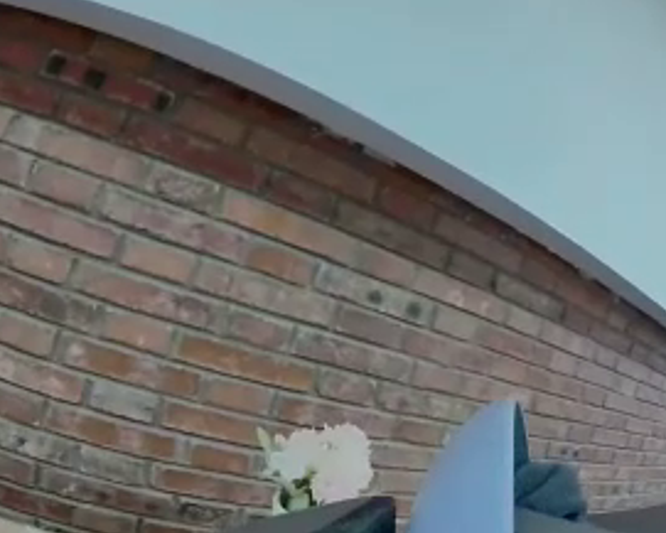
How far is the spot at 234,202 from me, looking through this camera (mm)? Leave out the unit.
632
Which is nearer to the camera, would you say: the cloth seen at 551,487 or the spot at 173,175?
cloth seen at 551,487
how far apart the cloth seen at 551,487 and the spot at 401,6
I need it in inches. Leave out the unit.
25.8
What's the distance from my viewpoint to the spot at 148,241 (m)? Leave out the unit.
0.597
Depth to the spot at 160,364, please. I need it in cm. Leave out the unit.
59.8
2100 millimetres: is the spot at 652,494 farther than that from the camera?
No
